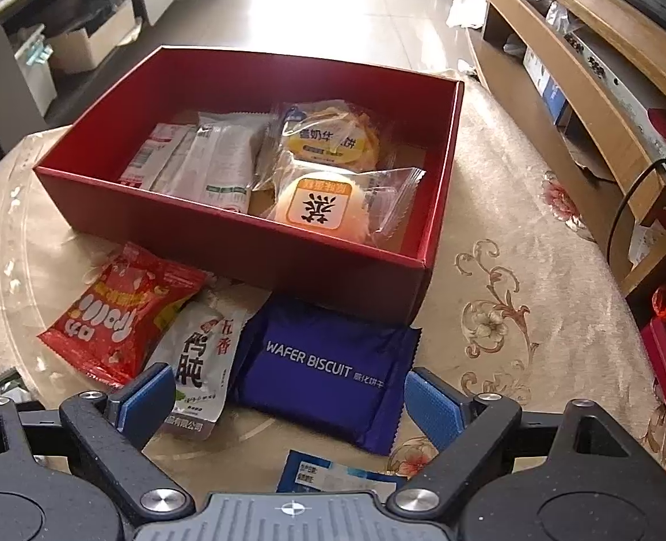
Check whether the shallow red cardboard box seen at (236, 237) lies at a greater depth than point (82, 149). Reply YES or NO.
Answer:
NO
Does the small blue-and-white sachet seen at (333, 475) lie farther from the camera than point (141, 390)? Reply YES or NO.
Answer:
YES
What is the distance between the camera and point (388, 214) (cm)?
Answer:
about 25.7 cm
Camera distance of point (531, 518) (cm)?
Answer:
about 5.1 cm
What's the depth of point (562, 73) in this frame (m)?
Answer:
about 0.465 m
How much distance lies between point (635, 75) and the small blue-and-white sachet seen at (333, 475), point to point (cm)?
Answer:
about 54.3 cm
